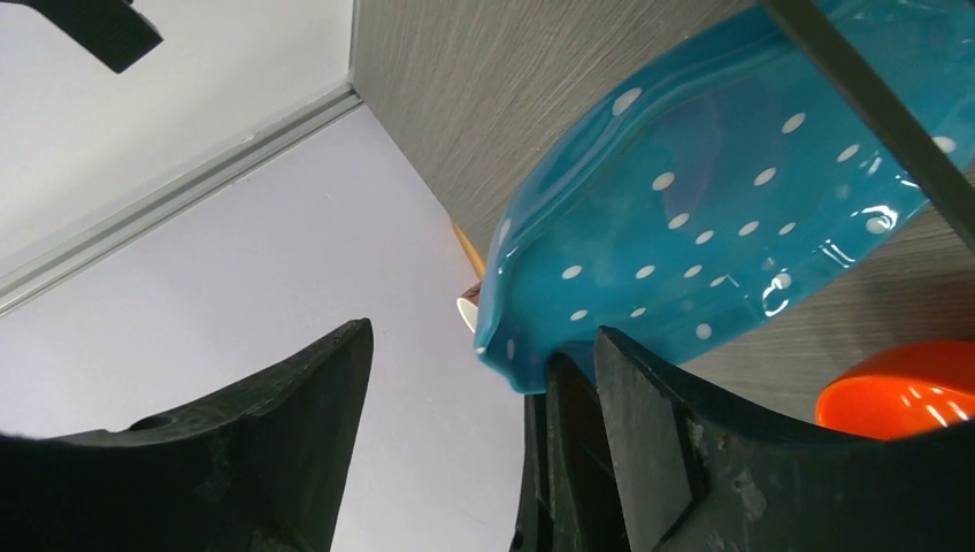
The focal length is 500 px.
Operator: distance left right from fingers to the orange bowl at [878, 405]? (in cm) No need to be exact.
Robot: right by 19 centimeters
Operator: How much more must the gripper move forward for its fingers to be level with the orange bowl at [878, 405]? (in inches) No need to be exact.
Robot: 1 inch
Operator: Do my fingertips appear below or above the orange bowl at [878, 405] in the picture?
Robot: above
